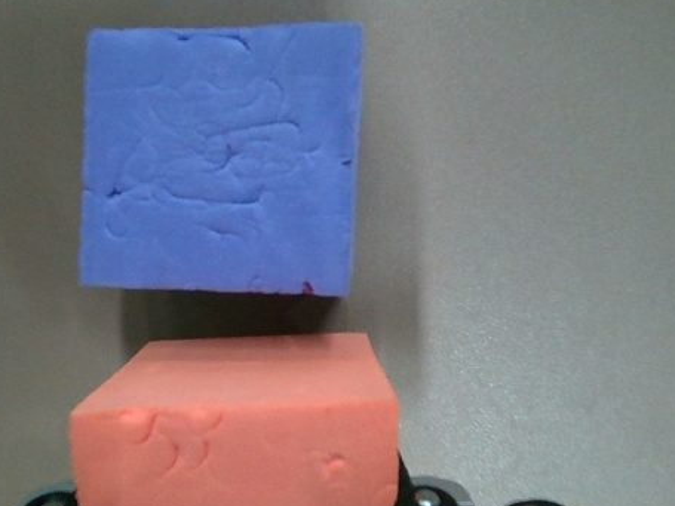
1. If the orange block at x=236, y=463 were shoved to the right across the picture, would it head toward the middle or the edge?
(1) the edge
(2) the middle
(2)
2. Which way does the orange block at x=236, y=463 travel if it's shoved inward, toward the photo's middle, left or right?
(1) left
(2) right
(2)
